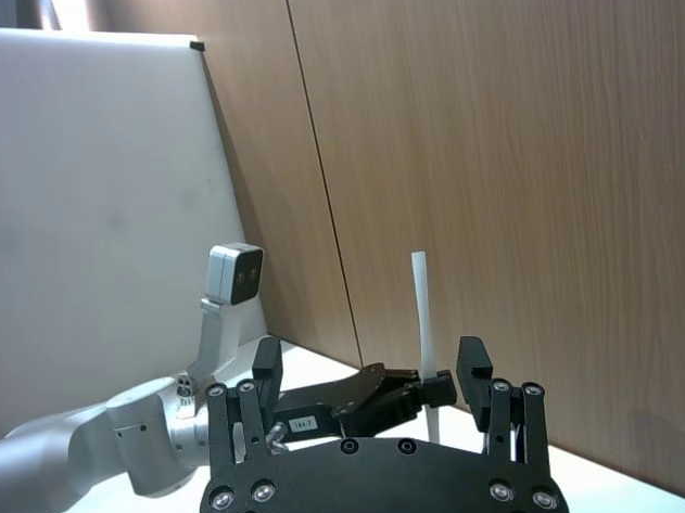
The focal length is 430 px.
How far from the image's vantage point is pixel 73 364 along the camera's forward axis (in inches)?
31.86

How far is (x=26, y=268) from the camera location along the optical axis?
755 millimetres

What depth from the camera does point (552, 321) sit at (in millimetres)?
443

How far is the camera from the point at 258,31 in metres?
0.72

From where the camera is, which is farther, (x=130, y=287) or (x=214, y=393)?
(x=130, y=287)

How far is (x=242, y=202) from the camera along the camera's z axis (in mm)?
963

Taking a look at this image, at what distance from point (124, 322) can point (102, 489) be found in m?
0.35

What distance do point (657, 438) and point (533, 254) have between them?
0.20 metres

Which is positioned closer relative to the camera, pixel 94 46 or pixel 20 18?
pixel 94 46

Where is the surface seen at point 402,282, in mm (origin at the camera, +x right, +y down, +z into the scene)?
(86, 37, 614)

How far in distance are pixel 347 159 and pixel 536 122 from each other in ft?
0.96

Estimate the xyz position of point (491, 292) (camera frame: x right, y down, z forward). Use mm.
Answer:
(173, 42, 495)

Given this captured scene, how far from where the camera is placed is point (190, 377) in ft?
1.12

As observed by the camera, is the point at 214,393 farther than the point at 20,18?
No

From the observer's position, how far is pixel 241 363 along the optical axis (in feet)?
2.97

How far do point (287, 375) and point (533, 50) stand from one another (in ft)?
2.17

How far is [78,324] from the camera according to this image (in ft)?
2.66

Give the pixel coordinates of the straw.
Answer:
(422, 312)
